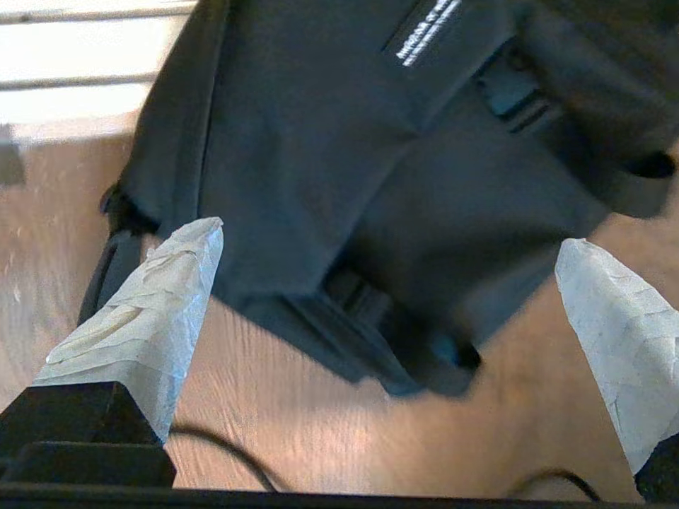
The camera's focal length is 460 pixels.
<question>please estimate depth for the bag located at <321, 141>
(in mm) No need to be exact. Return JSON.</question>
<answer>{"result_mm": 293}</answer>
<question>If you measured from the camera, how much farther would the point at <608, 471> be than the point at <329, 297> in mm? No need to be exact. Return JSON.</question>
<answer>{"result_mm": 156}</answer>
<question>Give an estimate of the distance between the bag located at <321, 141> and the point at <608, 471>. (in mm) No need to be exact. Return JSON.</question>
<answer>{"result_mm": 482}</answer>
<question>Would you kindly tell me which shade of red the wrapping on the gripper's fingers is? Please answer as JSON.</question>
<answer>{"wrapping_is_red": false, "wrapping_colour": "whitish"}</answer>
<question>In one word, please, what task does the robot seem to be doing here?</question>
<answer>Grasping</answer>
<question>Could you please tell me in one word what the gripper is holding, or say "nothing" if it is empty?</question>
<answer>Nothing</answer>
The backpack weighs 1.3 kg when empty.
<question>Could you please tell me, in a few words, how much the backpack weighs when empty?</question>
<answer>1.3 kg when empty</answer>
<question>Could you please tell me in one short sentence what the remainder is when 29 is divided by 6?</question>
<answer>The remainder is 5.</answer>
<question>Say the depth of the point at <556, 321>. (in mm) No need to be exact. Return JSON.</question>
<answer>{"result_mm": 455}</answer>
